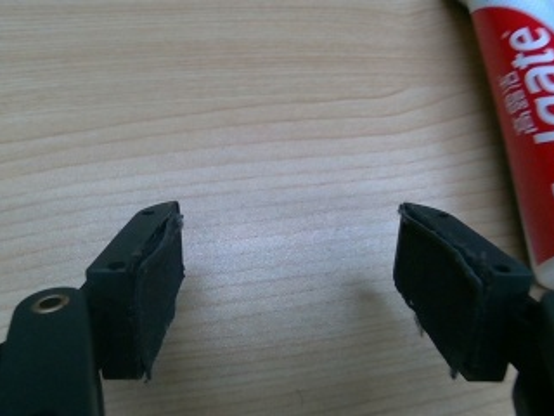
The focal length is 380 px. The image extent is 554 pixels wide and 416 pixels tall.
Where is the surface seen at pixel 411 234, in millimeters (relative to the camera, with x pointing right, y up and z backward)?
(31, -6, -90)

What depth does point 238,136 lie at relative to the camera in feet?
0.45

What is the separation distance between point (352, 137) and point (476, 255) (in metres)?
0.08

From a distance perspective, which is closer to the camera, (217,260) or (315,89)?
(217,260)

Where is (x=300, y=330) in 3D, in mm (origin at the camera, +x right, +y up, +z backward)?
(7, -35, -108)

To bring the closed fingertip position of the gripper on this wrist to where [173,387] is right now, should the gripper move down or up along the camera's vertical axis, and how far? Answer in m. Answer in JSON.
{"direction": "down", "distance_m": 0.040}

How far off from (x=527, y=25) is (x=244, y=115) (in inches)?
3.89

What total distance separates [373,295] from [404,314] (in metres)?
0.01

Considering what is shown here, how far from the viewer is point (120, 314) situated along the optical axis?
0.07 m

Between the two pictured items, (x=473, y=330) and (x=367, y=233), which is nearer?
(x=473, y=330)

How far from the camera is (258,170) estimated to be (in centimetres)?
13.2

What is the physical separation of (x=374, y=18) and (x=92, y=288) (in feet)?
0.56

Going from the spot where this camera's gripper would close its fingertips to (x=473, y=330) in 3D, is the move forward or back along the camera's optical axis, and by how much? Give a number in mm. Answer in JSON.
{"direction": "back", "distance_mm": 43}

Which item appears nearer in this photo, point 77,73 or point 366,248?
point 366,248

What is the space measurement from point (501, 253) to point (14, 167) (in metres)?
0.14

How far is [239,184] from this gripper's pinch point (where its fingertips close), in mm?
27

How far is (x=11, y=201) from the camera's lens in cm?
11.8

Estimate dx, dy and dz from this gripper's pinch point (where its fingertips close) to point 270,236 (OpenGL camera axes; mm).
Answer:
(-5, -2, -7)

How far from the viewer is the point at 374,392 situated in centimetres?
10.3

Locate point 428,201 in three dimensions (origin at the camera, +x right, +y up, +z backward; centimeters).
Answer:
(5.2, 0.2, -13.2)

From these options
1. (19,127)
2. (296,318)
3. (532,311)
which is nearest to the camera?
(532,311)

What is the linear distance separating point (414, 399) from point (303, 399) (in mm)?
30

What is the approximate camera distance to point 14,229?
11.3 cm

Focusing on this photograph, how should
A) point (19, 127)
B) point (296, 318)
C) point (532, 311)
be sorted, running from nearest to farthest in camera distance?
point (532, 311), point (296, 318), point (19, 127)

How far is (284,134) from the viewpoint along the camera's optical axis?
140mm

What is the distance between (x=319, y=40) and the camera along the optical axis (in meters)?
0.17

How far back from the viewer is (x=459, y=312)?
74 millimetres
